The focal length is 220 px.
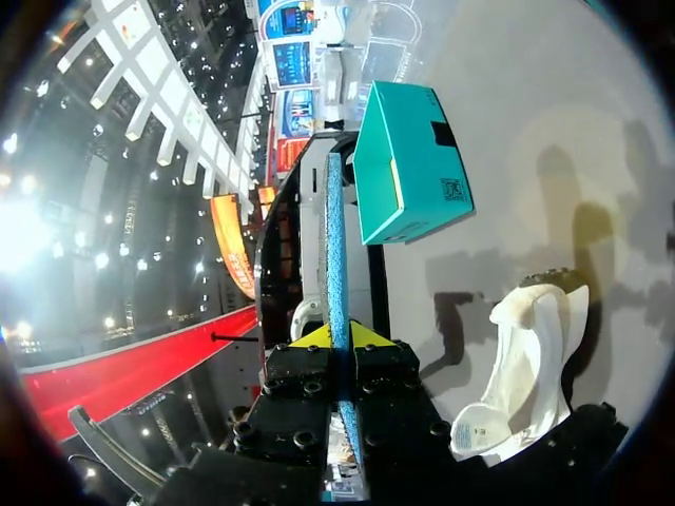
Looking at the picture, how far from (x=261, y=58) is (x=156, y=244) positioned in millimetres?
7440

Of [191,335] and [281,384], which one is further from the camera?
[191,335]

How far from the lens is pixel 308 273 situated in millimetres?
2532

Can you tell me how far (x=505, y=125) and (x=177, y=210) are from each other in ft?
22.35

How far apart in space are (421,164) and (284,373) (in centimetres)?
35.8

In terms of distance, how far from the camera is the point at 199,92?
4957 mm

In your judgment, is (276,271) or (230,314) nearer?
(276,271)

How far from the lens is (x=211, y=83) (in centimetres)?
528.7

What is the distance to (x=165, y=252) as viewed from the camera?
179.05 inches

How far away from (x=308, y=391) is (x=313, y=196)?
105.04 inches

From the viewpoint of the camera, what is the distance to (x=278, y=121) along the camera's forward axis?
633.5 cm

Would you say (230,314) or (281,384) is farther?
(230,314)

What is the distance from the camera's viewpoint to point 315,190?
8.791ft

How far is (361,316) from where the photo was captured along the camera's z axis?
2577mm

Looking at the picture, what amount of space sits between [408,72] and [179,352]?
21.540ft

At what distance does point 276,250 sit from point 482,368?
2.54 m

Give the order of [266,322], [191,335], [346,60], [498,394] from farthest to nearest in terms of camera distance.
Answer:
[191,335] → [346,60] → [266,322] → [498,394]

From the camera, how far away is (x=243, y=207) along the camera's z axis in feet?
21.78

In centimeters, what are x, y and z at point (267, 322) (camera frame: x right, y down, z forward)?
(-91.9, 97.1, 250.9)

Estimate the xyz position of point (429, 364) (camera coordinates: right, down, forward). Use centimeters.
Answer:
(24.4, 34.0, 52.6)

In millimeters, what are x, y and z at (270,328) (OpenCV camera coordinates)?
(-884, 1053, 2508)

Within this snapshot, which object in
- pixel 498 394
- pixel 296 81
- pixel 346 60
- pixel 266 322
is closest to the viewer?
pixel 498 394

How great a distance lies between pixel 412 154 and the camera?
0.34 metres
